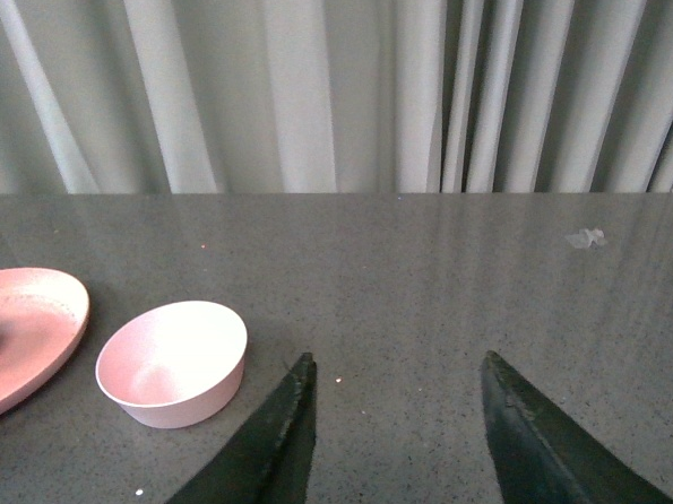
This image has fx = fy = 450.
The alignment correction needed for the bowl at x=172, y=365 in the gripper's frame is 18.5 cm left and 22.1 cm down.
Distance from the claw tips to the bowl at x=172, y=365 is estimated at 37.2 cm.
